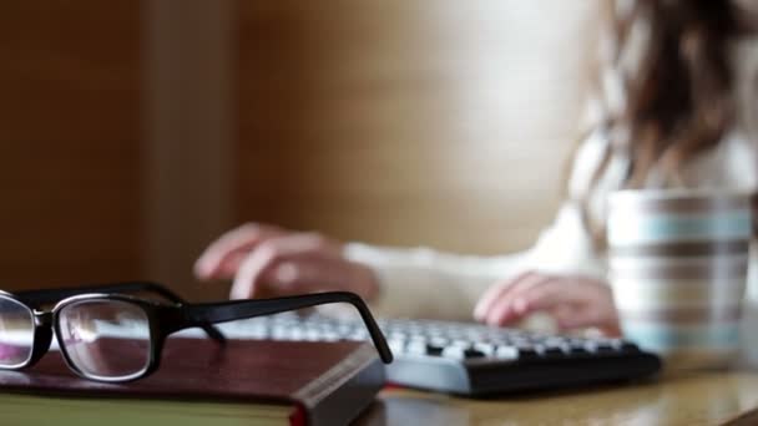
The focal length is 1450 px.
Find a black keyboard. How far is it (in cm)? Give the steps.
Location: (469, 354)
Opposite edges: (226, 328), (656, 369)
Span in the image = √((656 - 226)² + (369 - 328)²) = 432 px
True span ≈ 24.9 cm
Distance from the camera = focal length × true span / span in the image = 1450 × 24.9 / 432 = 83.6 cm
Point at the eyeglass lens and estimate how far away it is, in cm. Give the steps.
Location: (105, 338)
Opposite edges: (59, 320), (148, 354)
Span in the image = √((148 - 59)² + (354 - 320)²) = 95 px
True span ≈ 4.6 cm
Distance from the camera = focal length × true span / span in the image = 1450 × 4.6 / 95 = 70.2 cm
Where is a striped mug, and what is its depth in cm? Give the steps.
Location: (681, 270)
Opposite edges: (668, 189), (693, 366)
Span in the image = √((693 - 668)² + (366 - 189)²) = 179 px
True span ≈ 11.3 cm
Distance from the camera = focal length × true span / span in the image = 1450 × 11.3 / 179 = 91.5 cm
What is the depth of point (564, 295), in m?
1.017
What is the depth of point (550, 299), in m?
1.009
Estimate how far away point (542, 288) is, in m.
1.005
